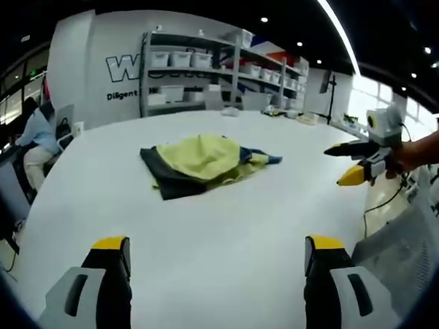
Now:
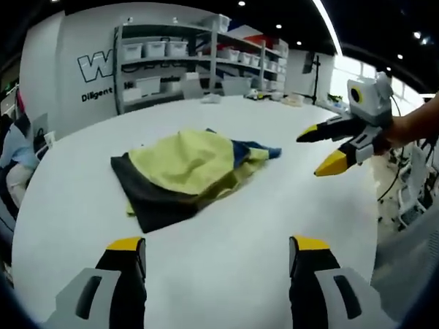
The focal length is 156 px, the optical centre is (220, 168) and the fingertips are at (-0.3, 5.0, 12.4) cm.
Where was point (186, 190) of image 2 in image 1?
[200, 176]
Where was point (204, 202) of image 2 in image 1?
[212, 185]
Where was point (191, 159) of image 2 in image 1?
[206, 156]
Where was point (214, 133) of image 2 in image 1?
[227, 140]
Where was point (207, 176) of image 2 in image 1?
[217, 169]
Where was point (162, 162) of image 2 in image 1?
[184, 156]
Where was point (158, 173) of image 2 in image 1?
[180, 163]
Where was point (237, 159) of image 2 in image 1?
[241, 159]
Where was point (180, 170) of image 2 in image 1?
[197, 162]
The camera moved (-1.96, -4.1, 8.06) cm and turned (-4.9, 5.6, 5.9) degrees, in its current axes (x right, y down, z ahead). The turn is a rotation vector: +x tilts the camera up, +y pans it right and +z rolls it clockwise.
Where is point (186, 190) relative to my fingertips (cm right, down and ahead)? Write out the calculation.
In image 1: (200, 176)
Lens distortion: small
Without the rotation = (200, 176) rotated by (4.9, -5.6, -5.9) degrees = (185, 166)
Disparity in y = 166 - 190 = -24 px
Pixels from centre = 166 - 168 = -2 px
Depth = (focal length * move down - pixels from centre * move ahead) / disparity = (156 * (-4.1) - (-2) * 8.06) / (-24) = (-639.6 - (-16.12)) / (-24) = -623.48 / (-24) = 26.0 cm
Right of the camera = (x - centre x) * depth / focal length = (186 - 220) * 26.0 / 156 = -5.7 cm
Down from the camera = (y - centre y) * depth / focal length = (190 - 168) * 26.0 / 156 = 3.7 cm
From the fingertips = (right, down, depth) - fingertips = (-5.7, 3.7, 26.0) - (-0.3, 5.0, 12.4) = (-5.4, -1.3, 13.6) cm
Between the fingers? no
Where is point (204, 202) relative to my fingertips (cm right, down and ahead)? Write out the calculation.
In image 1: (212, 185)
Lens distortion: small
Without the rotation = (212, 185) rotated by (4.9, -5.6, -5.9) degrees = (198, 173)
Disparity in y = 173 - 202 = -29 px
Pixels from centre = 173 - 168 = 5 px
Depth = (focal length * move down - pixels from centre * move ahead) / disparity = (156 * (-4.1) - 5 * 8.06) / (-29) = (-639.6 - 40.3) / (-29) = -679.9 / (-29) = 23.4 cm
Right of the camera = (x - centre x) * depth / focal length = (204 - 220) * 23.4 / 156 = -2.4 cm
Down from the camera = (y - centre y) * depth / focal length = (202 - 168) * 23.4 / 156 = 5.1 cm
From the fingertips = (right, down, depth) - fingertips = (-2.4, 5.1, 23.4) - (-0.3, 5.0, 12.4) = (-2.1, 0.1, 11.0) cm
Between the fingers? no
